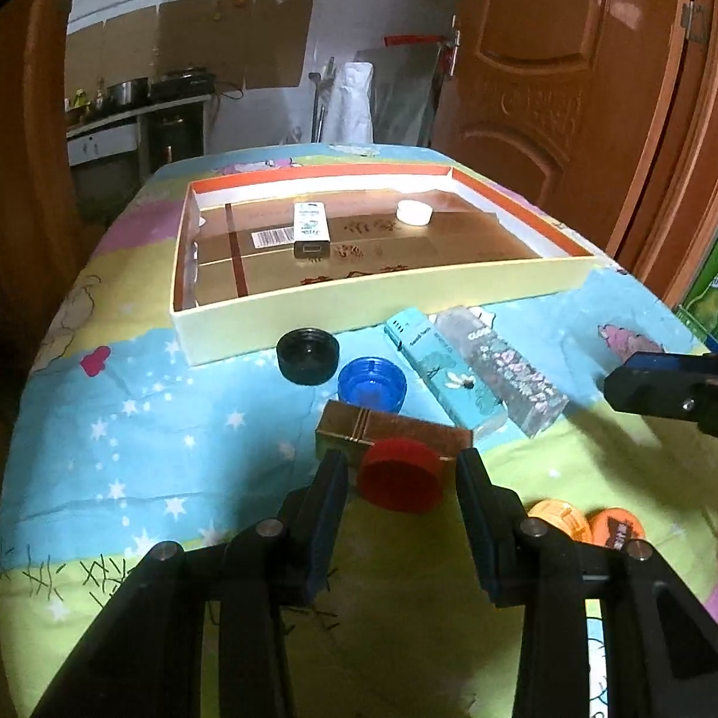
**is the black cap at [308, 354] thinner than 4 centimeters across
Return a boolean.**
True

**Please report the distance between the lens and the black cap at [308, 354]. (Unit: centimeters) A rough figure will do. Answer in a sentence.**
Relative to the camera, the black cap at [308, 354] sits at a depth of 16 centimeters.

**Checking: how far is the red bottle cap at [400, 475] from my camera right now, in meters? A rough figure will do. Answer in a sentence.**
The red bottle cap at [400, 475] appears at a camera distance of 0.12 meters.

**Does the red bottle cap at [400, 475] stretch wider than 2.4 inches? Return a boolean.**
False

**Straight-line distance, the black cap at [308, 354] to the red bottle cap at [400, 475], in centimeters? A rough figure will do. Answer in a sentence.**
The real-world distance between the black cap at [308, 354] and the red bottle cap at [400, 475] is approximately 8 centimeters.

